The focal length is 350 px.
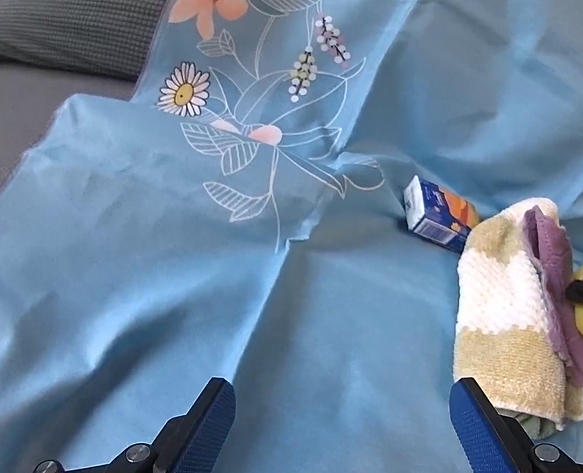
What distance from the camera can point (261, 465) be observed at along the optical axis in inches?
5.50

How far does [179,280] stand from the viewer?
0.675 ft

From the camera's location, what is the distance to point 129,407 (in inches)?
5.94

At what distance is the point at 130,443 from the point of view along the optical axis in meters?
0.137

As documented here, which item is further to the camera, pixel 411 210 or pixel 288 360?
pixel 411 210

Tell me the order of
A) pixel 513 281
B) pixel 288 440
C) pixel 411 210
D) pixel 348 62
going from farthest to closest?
pixel 348 62, pixel 411 210, pixel 513 281, pixel 288 440

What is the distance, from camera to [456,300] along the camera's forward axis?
9.66 inches

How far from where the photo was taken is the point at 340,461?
0.489 ft

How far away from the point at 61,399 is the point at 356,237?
229 mm

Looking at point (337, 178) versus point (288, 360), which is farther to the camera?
point (337, 178)

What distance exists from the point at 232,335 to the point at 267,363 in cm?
2.6

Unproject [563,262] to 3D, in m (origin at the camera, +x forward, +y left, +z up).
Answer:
(0.214, -0.212, -0.012)

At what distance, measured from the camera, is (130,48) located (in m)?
0.330

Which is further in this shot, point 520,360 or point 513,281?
point 513,281

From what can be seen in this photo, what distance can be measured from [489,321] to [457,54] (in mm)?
256

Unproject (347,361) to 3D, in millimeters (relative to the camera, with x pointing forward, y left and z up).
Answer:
(193, -32, -73)

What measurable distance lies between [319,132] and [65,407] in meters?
0.316

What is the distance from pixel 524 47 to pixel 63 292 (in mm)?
434

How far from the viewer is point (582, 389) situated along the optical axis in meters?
0.175

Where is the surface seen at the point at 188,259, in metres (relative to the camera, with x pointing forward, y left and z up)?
(0.219, 0.067, -0.013)

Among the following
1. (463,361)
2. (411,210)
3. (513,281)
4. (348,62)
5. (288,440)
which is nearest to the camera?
(288,440)

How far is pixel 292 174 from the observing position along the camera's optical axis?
0.237m

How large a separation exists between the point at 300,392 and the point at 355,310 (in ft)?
0.229
